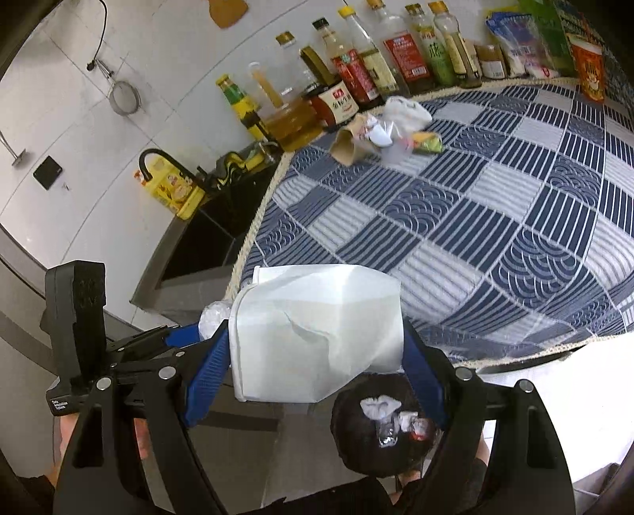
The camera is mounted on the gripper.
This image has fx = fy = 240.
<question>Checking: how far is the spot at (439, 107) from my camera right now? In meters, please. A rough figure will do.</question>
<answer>0.34</answer>
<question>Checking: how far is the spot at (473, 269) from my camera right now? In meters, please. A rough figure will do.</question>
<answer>0.18</answer>
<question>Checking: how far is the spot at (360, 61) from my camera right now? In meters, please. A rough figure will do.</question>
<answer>0.38</answer>
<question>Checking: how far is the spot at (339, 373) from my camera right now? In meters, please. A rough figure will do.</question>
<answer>0.10</answer>
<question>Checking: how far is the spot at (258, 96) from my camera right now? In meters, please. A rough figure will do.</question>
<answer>0.47</answer>
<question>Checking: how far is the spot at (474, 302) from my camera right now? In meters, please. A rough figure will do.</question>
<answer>0.18</answer>
